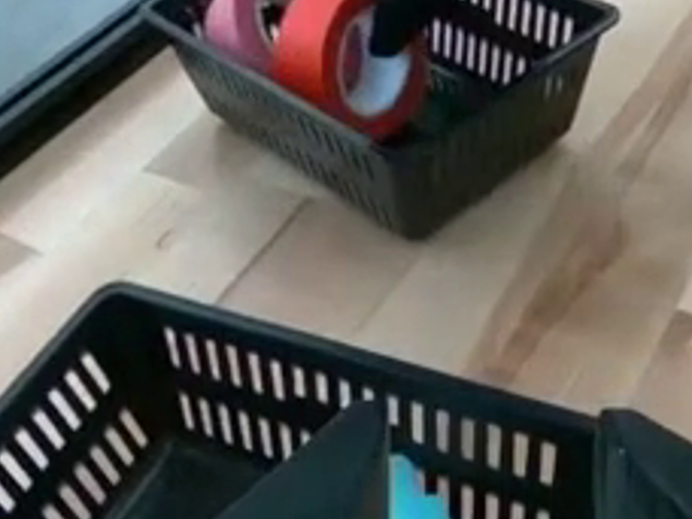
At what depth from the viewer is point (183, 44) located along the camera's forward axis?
0.376m

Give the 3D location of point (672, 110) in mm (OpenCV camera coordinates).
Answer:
(130, -59, 385)

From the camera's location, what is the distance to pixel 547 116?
1.187ft

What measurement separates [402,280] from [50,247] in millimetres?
139

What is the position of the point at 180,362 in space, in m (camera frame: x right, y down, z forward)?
(-0.046, 0.029, 0.280)

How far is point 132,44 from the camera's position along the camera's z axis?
0.462m

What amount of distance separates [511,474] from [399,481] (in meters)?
0.029

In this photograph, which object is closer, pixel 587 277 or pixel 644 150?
pixel 587 277

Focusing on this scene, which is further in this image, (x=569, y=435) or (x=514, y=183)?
(x=514, y=183)

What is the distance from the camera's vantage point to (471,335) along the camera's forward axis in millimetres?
318

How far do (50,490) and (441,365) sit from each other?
121 millimetres

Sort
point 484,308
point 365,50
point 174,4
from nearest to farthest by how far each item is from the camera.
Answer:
point 484,308, point 365,50, point 174,4

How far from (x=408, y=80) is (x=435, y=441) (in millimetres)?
163

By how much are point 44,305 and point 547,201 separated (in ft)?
0.611

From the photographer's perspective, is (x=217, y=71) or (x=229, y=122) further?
(x=229, y=122)

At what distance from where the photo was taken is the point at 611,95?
1.311 ft

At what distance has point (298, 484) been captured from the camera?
0.084 meters

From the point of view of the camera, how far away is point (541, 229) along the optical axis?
0.349 metres

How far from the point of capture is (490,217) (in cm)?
35.7

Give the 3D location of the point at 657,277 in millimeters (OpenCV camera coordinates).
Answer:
(104, 6, 323)

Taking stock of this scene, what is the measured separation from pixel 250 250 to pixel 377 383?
13.2cm

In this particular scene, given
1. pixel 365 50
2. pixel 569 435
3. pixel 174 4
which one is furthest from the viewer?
pixel 174 4

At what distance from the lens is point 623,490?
9.1 cm
